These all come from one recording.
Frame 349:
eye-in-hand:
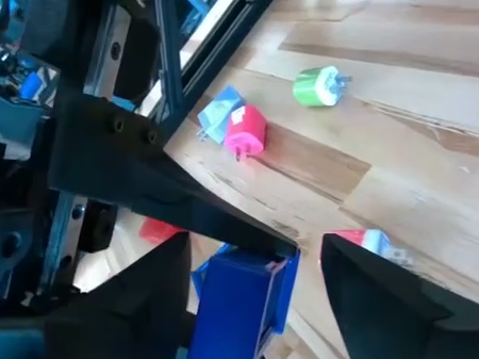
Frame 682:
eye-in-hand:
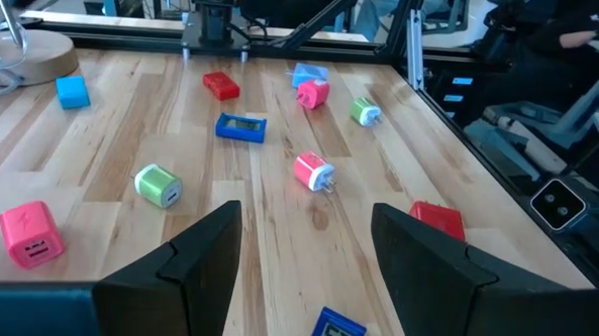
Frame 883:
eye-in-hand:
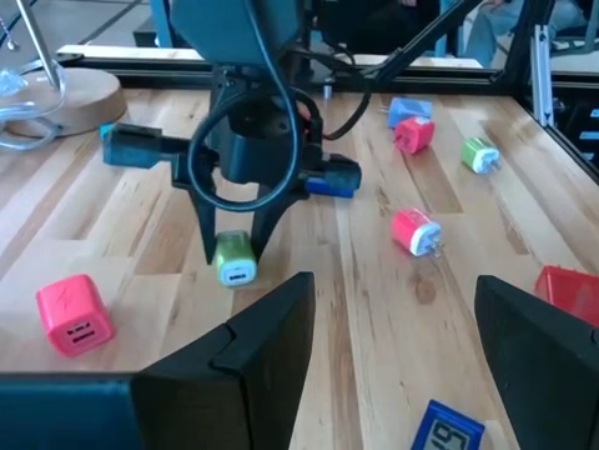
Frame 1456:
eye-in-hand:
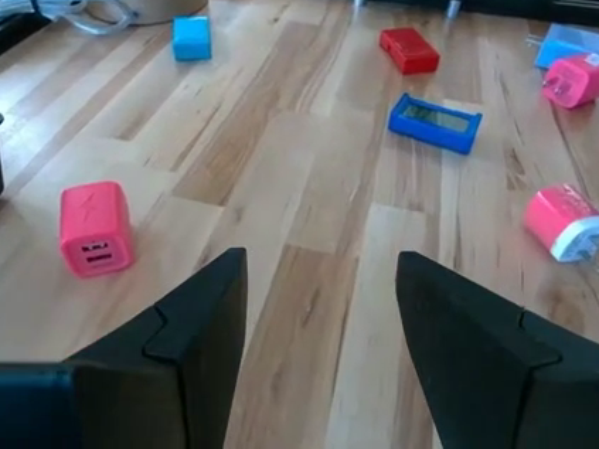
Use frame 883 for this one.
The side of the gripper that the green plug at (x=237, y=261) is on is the left.
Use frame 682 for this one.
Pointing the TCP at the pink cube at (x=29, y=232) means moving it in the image down.
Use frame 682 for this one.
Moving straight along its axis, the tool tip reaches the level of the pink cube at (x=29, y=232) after 119 mm.
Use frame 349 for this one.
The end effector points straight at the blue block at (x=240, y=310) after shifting 6 mm to the left and 4 mm down.
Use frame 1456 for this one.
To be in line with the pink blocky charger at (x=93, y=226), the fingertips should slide 105 mm to the left.
